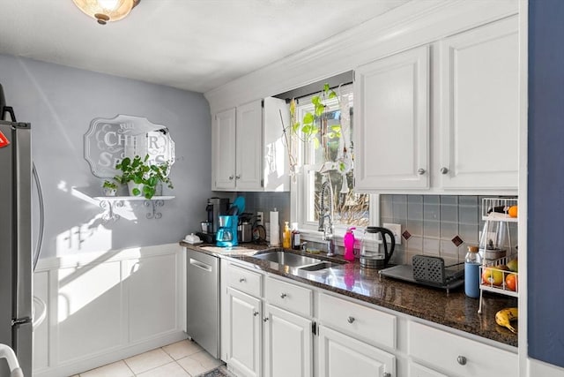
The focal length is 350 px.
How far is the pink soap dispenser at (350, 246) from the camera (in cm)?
237.1
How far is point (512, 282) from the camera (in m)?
1.312
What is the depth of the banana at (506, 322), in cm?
125.7
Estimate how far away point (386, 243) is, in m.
2.145
